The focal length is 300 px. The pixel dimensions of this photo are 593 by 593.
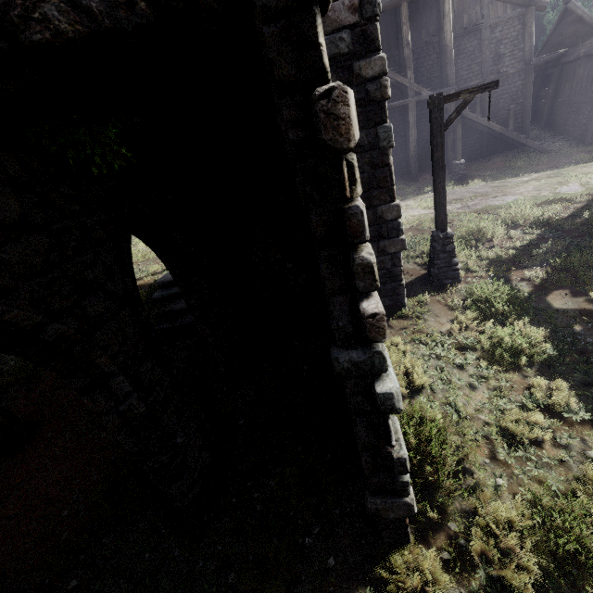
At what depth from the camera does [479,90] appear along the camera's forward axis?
7160 mm

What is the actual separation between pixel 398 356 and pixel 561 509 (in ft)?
11.1

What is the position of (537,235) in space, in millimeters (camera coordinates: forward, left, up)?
(11039, -8986, 2260)

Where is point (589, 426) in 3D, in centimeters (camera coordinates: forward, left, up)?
(509, -503, -223)

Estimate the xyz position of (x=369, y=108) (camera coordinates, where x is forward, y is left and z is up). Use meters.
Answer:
(6.05, -1.48, 3.83)

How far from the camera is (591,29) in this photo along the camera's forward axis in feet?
58.1

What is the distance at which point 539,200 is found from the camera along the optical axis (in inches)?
513

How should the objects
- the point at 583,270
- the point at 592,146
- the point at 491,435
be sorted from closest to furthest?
the point at 491,435
the point at 583,270
the point at 592,146

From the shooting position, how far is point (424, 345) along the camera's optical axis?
23.9ft

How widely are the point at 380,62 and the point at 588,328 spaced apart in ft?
24.0

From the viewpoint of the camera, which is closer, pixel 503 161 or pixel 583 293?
pixel 583 293

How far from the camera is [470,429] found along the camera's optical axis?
17.3ft

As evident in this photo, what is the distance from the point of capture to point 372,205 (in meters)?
6.99

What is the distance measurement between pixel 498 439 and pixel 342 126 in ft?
19.0

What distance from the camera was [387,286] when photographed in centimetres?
802

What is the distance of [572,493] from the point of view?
4.38m

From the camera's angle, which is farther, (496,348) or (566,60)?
(566,60)

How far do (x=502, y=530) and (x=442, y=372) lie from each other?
2864 mm

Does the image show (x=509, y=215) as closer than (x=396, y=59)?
Yes

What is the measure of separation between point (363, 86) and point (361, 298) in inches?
206

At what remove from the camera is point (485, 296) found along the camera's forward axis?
26.9 feet

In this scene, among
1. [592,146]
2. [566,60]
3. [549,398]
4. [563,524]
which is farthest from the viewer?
[566,60]

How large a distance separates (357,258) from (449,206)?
14.5m
